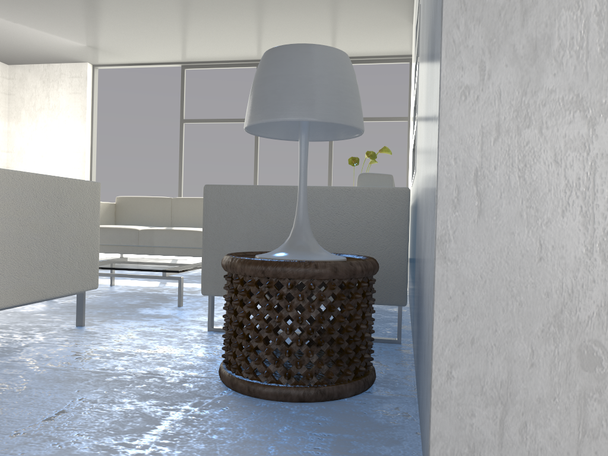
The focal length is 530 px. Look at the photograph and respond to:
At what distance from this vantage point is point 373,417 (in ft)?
4.04

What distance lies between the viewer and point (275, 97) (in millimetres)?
1378

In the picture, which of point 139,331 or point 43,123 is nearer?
point 139,331

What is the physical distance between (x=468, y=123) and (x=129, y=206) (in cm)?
454

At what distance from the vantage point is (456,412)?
32.9 inches

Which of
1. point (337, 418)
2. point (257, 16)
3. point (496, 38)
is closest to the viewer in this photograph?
point (496, 38)

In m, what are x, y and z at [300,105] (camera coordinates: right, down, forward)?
(-0.01, -0.31, 1.36)

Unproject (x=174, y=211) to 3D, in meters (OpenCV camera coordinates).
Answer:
(-1.20, -0.16, 4.87)

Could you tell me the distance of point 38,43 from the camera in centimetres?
628

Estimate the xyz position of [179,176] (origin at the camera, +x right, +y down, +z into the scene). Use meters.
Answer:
(-1.64, -0.68, 6.94)

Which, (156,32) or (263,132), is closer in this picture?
(263,132)

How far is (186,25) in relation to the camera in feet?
18.2

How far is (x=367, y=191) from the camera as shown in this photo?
6.42 feet

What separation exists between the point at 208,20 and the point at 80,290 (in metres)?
4.12

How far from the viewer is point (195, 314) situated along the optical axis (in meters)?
2.49

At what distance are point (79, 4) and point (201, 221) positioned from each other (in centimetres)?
245

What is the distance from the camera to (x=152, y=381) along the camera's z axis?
4.78ft

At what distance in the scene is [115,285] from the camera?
11.5 ft

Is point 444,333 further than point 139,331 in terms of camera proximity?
No

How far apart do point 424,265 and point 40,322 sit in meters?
1.76

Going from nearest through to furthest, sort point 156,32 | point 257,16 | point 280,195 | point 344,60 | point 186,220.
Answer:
point 344,60 → point 280,195 → point 186,220 → point 257,16 → point 156,32

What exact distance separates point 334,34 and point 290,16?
67cm

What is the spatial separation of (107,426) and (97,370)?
0.45 m
